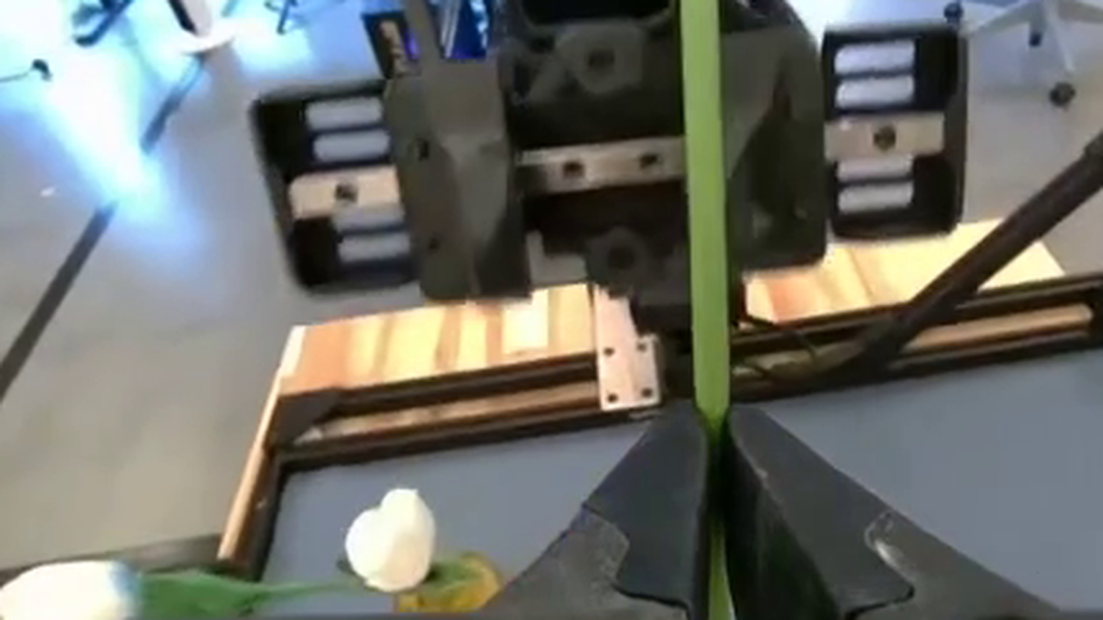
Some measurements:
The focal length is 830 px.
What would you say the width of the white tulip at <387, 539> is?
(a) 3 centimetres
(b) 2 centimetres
(a) 3 centimetres
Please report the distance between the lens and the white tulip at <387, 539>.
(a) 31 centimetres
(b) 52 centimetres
(a) 31 centimetres
